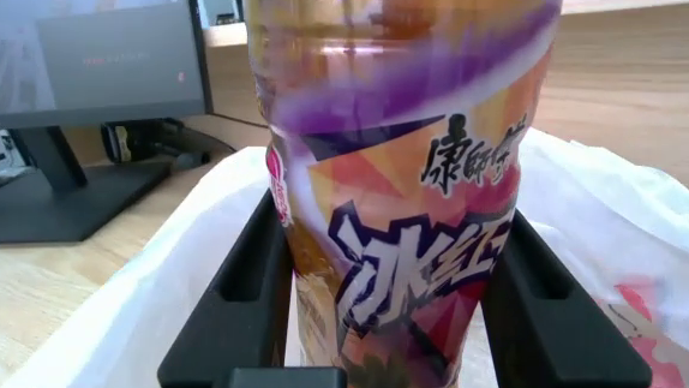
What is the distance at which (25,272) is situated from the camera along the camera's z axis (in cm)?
35.9

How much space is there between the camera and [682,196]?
20.0 cm

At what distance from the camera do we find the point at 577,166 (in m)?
0.216

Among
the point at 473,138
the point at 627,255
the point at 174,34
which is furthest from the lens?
the point at 174,34

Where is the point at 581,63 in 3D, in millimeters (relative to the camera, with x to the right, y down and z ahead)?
(210, -116, 343)

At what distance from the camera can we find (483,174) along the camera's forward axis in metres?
0.068

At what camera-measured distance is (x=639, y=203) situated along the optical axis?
20.2 centimetres

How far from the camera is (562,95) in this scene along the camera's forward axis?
36.3cm

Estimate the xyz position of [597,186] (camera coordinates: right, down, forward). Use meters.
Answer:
(0.139, -0.004, 0.211)

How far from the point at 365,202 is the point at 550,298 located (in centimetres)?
4.7

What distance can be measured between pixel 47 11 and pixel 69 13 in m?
0.023

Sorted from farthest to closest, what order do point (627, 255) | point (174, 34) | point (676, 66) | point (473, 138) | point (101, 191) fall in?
point (101, 191) > point (174, 34) > point (676, 66) > point (627, 255) > point (473, 138)

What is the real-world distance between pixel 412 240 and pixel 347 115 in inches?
1.02

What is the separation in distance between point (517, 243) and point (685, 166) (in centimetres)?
36.3

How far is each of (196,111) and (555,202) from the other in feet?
1.074

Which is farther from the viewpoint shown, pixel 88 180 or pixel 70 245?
pixel 88 180

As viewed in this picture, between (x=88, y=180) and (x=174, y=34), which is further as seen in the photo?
(x=88, y=180)

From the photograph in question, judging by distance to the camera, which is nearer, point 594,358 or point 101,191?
point 594,358

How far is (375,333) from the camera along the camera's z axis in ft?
0.284

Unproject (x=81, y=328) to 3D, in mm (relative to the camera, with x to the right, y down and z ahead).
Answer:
(-74, 38, 111)

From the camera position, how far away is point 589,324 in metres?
0.070

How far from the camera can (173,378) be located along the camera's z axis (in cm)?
6.3

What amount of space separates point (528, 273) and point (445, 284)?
0.021 metres
